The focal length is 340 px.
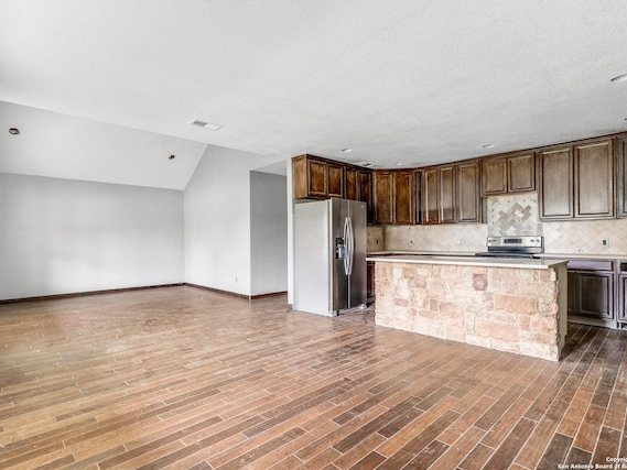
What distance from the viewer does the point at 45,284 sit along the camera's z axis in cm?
688

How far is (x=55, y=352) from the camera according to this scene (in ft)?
11.8

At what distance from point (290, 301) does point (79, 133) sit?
5091 mm

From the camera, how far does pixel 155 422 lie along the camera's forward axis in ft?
7.28

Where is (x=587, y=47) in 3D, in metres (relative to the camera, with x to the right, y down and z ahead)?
(1.93, -1.32, 2.50)

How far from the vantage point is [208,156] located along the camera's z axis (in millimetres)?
8137

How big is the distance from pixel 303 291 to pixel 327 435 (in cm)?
358

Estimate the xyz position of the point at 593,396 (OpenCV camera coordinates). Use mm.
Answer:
(2071, 1202, 2621)

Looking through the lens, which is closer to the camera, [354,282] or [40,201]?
[354,282]

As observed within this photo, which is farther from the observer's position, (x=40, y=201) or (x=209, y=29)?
(x=40, y=201)

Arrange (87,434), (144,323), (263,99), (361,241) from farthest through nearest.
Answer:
(361,241)
(144,323)
(263,99)
(87,434)

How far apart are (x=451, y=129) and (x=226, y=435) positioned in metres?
4.11

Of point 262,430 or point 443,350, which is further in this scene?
point 443,350

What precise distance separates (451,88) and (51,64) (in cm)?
332

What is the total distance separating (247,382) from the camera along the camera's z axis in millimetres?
2846

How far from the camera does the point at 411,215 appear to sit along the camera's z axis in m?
6.75

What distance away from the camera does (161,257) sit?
340 inches

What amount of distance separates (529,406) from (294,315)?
343cm

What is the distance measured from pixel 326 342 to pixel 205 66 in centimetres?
303

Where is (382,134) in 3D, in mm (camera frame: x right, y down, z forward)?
(910, -1322, 4550)

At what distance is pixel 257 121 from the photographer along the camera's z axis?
3984 millimetres

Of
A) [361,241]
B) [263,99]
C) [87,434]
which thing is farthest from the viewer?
[361,241]

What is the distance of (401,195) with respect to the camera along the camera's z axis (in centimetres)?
687
